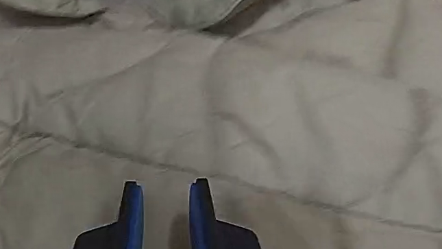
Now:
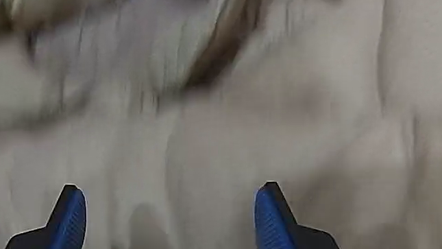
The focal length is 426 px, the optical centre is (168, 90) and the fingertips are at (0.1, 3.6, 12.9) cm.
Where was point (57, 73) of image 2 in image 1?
out of view
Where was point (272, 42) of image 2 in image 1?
[293, 17]
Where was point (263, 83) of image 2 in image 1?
[290, 47]
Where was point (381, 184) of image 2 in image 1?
[381, 151]
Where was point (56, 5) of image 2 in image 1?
out of view
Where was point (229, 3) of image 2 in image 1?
out of view
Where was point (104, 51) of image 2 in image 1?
out of view
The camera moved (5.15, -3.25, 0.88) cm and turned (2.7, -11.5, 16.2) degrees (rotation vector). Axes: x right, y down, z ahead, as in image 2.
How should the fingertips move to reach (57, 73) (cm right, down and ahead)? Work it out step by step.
Match in image 1: out of view, so can't triangulate
Estimated depth ~ 28.5 cm
Right of the camera ~ -7.6 cm
Down from the camera ~ -1.2 cm
Offset = (right, down, depth) - fingertips = (-7.6, -1.2, 28.5) - (0.1, 3.6, 12.9) = (-7.7, -4.8, 15.6) cm
Would closing now pinch that exact spot? no
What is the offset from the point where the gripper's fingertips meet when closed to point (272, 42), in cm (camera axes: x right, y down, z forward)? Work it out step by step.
Match in image 1: (293, 17)
Lens distortion: small
Without the rotation = (293, 17) rotated by (-2.7, 11.5, -16.2) degrees = (365, -14)
Shift in x = 365 - 272 = 93 px
Pixels from centre = 365 - 168 = 197 px
Depth = (focal length * move right - pixels from centre * move ahead) / shift = (426 * 5.15 - 197 * 0.88) / 93 = (2193.9 - 173.36) / 93 = 2020.54 / 93 = 21.7 cm
Right of the camera = (x - centre x) * depth / focal length = (272 - 168) * 21.7 / 426 = 5.3 cm
Down from the camera = (y - centre y) * depth / focal length = (42 - 90) * 21.7 / 426 = -2.4 cm
Offset = (right, down, depth) - fingertips = (5.3, -2.4, 21.7) - (0.1, 3.6, 12.9) = (5.2, -6.0, 8.8) cm
Would closing now pinch that exact spot? no
